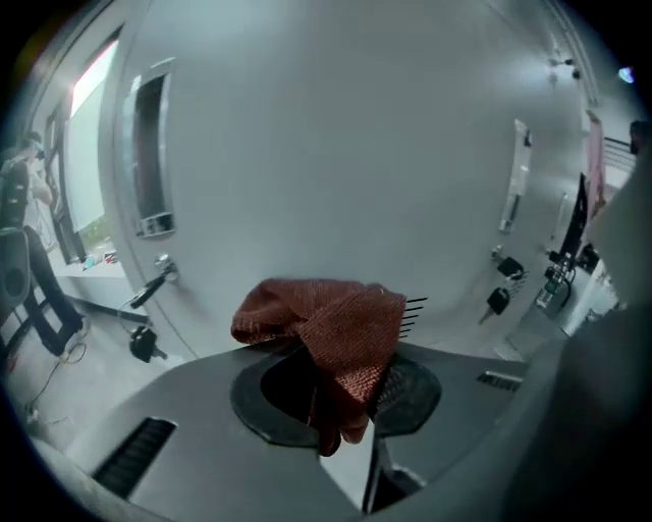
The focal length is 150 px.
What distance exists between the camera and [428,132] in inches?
2.40

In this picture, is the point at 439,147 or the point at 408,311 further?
the point at 408,311

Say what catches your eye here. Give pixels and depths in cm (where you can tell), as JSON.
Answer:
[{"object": "locker door", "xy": [336, 144], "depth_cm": 6.3}, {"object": "rust-red woven cloth", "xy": [331, 325]}, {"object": "chrome handle", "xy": [514, 177]}]

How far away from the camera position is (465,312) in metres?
0.157

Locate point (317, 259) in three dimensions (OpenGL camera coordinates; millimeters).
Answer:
(-6, 1, -93)

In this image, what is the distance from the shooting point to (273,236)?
0.082m

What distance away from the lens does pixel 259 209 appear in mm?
74

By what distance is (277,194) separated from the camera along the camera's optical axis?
0.072m

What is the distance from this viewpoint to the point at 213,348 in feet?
0.421

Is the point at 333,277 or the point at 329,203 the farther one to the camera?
the point at 333,277

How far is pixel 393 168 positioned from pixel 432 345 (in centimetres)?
23.8

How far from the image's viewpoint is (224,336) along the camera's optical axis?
0.120 m

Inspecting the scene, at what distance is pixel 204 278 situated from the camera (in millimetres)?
89

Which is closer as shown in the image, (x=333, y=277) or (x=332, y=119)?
(x=332, y=119)

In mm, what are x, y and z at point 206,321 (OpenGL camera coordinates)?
(-107, -54, -109)

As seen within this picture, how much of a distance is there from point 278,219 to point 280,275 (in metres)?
0.036

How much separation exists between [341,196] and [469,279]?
0.156 metres

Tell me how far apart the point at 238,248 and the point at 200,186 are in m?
0.041
